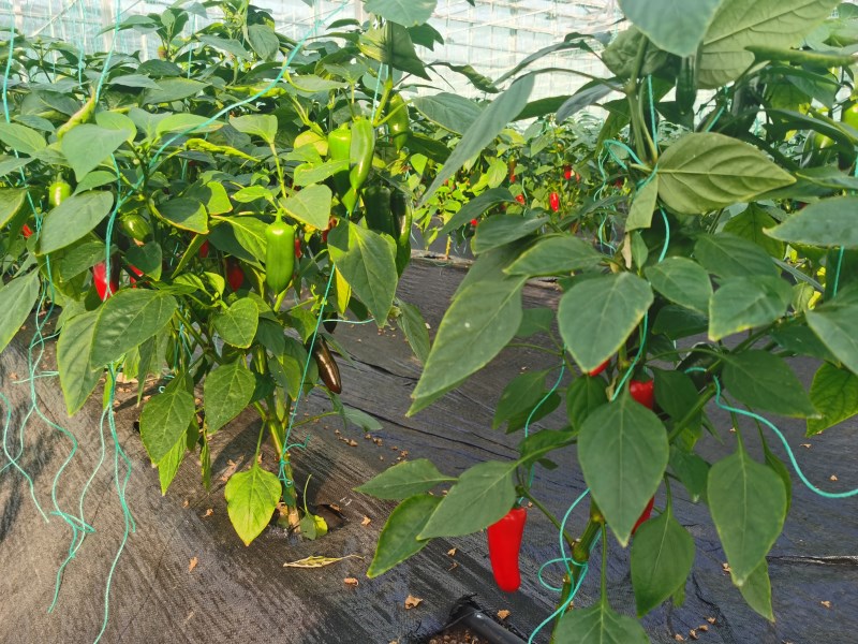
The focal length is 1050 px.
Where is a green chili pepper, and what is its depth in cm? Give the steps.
Location: (401, 229)
Opposite edges: (399, 190), (401, 274)
Size in the image = √((401 − 399)² + (274 − 190)²) = 84 px
Physical size ≈ 10.4 cm
Distance = focal length × physical size ÷ size in the image = 1050 × 10.4 ÷ 84 = 130.0 cm
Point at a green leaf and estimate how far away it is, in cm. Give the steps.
Location: (623, 460)
Opposite edges: (622, 545), (623, 392)
Size in the image = √((623 − 622)² + (545 − 392)²) = 153 px
Physical size ≈ 11.6 cm
Distance = focal length × physical size ÷ size in the image = 1050 × 11.6 ÷ 153 = 79.6 cm
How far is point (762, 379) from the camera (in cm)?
82.1
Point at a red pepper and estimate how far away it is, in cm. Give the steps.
Location: (507, 549)
Opposite edges: (503, 590), (513, 508)
Size in the image = √((513 − 503)² + (590 − 508)²) = 83 px
Physical size ≈ 8.3 cm
Distance = focal length × physical size ÷ size in the image = 1050 × 8.3 ÷ 83 = 105.0 cm
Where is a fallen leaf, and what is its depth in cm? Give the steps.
Location: (317, 561)
Opposite edges: (283, 564), (363, 557)
Size in the image = √((363 − 283)² + (564 − 557)²) = 80 px
Physical size ≈ 11.3 cm
Distance = focal length × physical size ÷ size in the image = 1050 × 11.3 ÷ 80 = 148.3 cm
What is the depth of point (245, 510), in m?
1.405
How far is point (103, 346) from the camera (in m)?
1.084
